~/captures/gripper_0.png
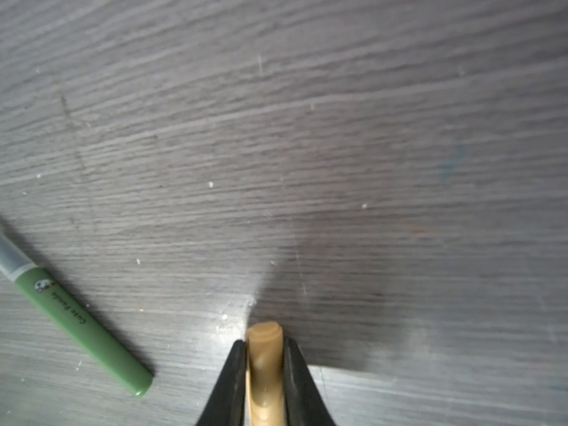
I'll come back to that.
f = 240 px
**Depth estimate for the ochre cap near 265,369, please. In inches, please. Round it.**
approximately 3 in

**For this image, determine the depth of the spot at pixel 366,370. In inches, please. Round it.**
approximately 4 in

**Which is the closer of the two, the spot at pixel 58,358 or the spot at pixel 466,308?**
the spot at pixel 466,308

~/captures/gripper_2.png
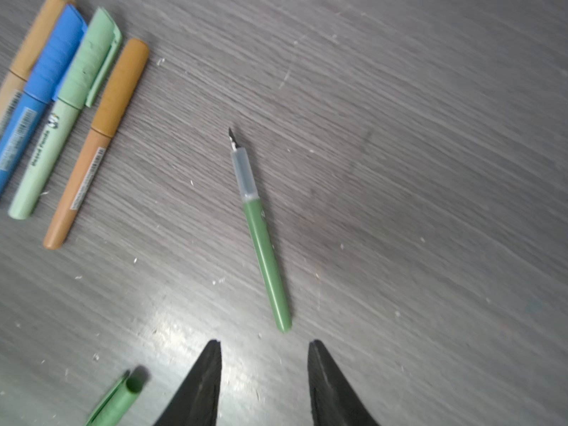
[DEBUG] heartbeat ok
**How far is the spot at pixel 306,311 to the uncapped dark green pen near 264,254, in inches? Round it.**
approximately 2 in

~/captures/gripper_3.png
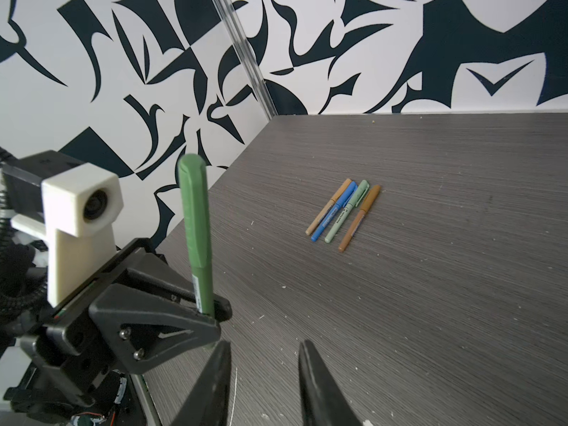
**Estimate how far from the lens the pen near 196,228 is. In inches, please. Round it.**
approximately 4 in

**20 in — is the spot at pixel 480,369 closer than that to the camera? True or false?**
true

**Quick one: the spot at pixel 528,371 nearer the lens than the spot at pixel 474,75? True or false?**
true

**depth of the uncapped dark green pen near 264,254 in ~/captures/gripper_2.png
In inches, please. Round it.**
approximately 6 in

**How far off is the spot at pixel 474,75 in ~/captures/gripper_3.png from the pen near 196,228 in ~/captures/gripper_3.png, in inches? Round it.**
approximately 23 in

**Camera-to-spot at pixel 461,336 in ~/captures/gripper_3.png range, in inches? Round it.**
approximately 11 in

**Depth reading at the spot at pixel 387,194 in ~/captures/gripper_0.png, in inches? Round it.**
approximately 3 in

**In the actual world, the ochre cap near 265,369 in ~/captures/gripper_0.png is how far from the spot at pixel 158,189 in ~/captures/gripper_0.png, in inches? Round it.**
approximately 3 in

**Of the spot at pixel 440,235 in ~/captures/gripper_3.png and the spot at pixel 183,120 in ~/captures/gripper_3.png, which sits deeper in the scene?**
the spot at pixel 183,120 in ~/captures/gripper_3.png

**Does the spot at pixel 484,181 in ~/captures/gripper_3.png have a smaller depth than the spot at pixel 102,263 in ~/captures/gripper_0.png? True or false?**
false

